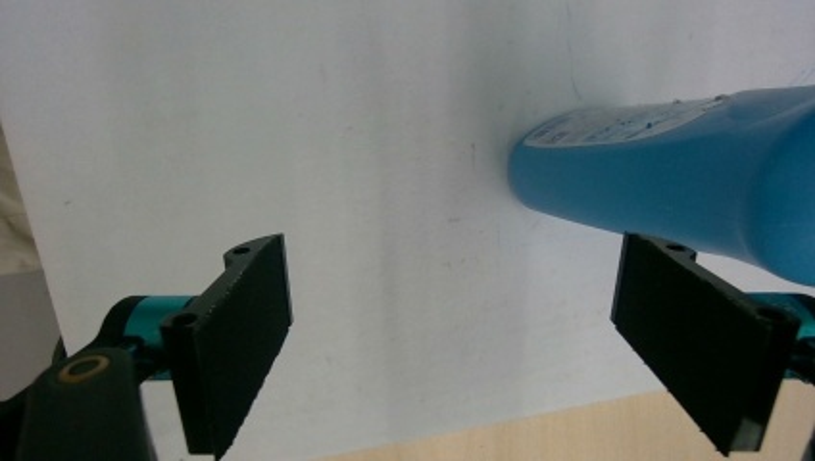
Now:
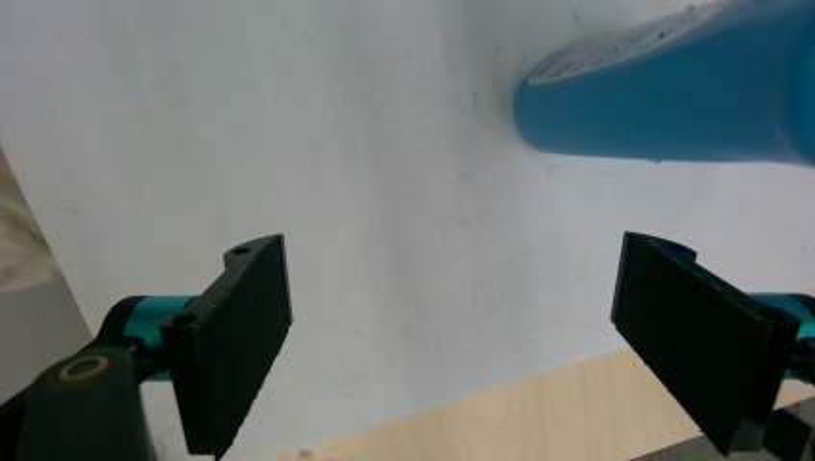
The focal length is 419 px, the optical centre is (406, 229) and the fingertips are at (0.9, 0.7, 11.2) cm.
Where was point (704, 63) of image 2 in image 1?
[683, 161]
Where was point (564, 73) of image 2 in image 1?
[558, 142]
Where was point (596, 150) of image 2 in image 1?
[579, 217]
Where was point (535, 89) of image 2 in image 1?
[530, 150]
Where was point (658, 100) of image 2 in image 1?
[640, 185]
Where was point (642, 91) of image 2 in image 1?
[627, 174]
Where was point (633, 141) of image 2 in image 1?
[613, 216]
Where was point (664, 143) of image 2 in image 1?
[641, 221]
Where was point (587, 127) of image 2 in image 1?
[573, 195]
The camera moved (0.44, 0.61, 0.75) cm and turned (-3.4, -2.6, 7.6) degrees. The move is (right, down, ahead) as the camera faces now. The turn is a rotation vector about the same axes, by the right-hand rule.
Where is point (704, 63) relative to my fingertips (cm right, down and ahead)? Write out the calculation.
Same point in image 1: (683, 161)
Lens distortion: small
Corrected for the turn = (683, 161) rotated by (3.4, 2.6, -7.6) degrees = (702, 93)
Parallax in y = 93 - 63 = 30 px
Pixels from centre = 93 - 229 = -136 px
Depth = (focal length · move down - pixels from centre · move ahead) / parallax = (419 · 0.61 - (-136) · 0.75) / 30 = (255.59 - (-102)) / 30 = 357.59 / 30 = 11.9 cm
Right of the camera = (x - centre x) · depth / focal length = (704 - 406) · 11.9 / 419 = 8.5 cm
Down from the camera = (y - centre y) · depth / focal length = (63 - 229) · 11.9 / 419 = -4.7 cm
Offset = (right, down, depth) - fingertips = (8.5, -4.7, 11.9) - (0.9, 0.7, 11.2) = (7.6, -5.4, 0.7) cm
Is that point where the fingertips would close? no
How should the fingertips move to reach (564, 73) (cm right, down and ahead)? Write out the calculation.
Same point in image 1: (558, 142)
Lens distortion: small
Corrected for the turn = (558, 142) rotated by (3.4, 2.6, -7.6) degrees = (567, 93)
Parallax in y = 93 - 73 = 20 px
Pixels from centre = 93 - 229 = -136 px
Depth = (focal length · move down - pixels from centre · move ahead) / parallax = (419 · 0.61 - (-136) · 0.75) / 20 = (255.59 - (-102)) / 20 = 357.59 / 20 = 17.9 cm
Right of the camera = (x - centre x) · depth / focal length = (564 - 406) · 17.9 / 419 = 6.7 cm
Down from the camera = (y - centre y) · depth / focal length = (73 - 229) · 17.9 / 419 = -6.7 cm
Offset = (right, down, depth) - fingertips = (6.7, -6.7, 17.9) - (0.9, 0.7, 11.2) = (5.8, -7.4, 6.7) cm
Is that point where the fingertips would close? no
